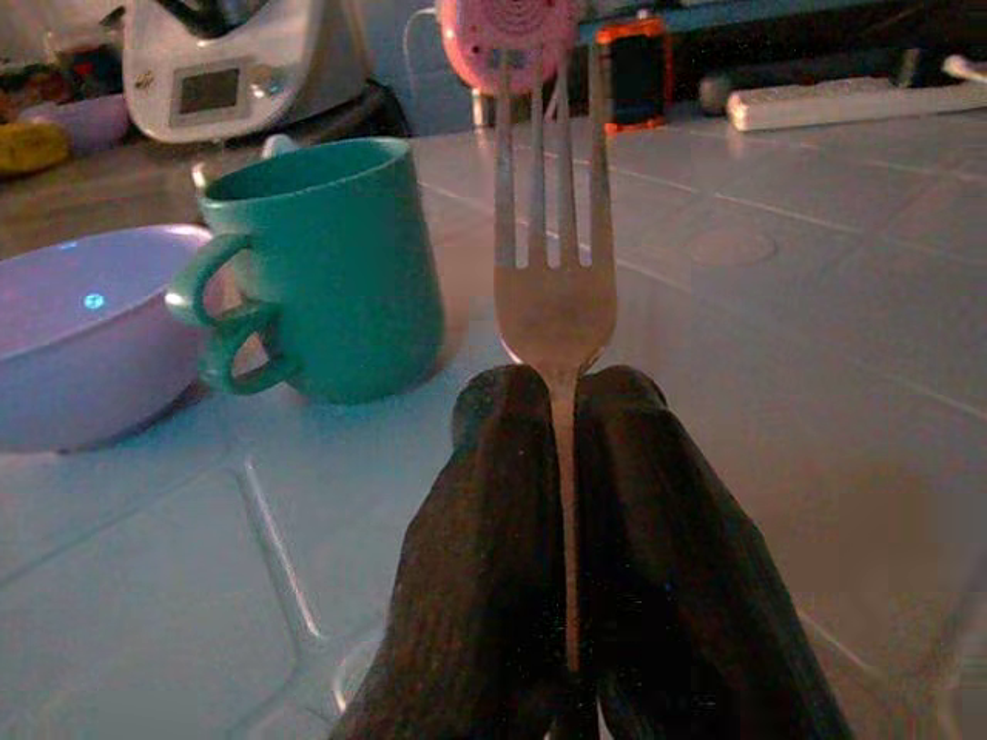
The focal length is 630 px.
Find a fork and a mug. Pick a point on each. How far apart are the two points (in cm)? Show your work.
Fork: pixel (557, 312), depth ≈ 11.5 cm
Mug: pixel (315, 272), depth ≈ 21.3 cm
Gap in the image plane ≈ 7.5 cm
Depth gap = 21.3 - 11.5 = 9.8 cm
Straight-line distance = sqrt(gap in the image plane^2 + depth gap^2) = sqrt(7.5^2 + 9.8^2) = 12.3 cm
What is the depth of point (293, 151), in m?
0.259
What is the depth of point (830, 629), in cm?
14.8
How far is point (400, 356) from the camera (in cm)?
24.3
